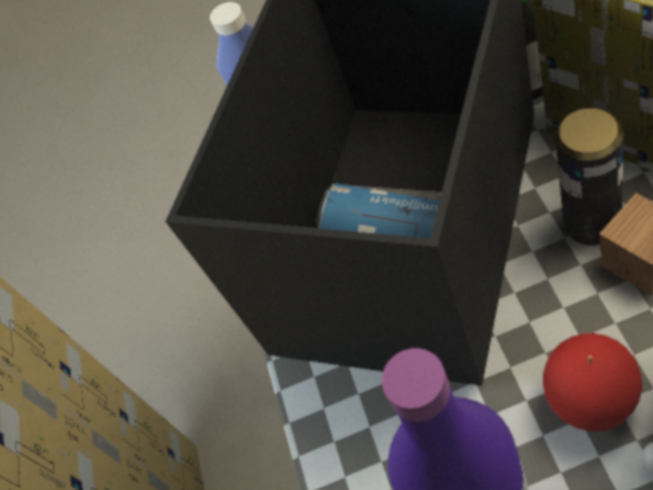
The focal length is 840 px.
Any idea how far the can at (590,173) is from the spot at pixel (377,345) in inches? Answer in a sentence.
Answer:
The estimated distance from the spot at pixel (377,345) to the can at (590,173) is 8.7 inches.
Can you estimate how far the box at (643,46) is from the bottle at (458,472) in inches? Answer in a sentence.
Answer:
The distance separating the bottle at (458,472) and the box at (643,46) is roughly 15.4 inches.
Depth estimate for the bottle at (458,472), please. In inches, please. Answer in a sentence.
Answer:
In this image, the depth of the bottle at (458,472) is roughly 17.5 inches.
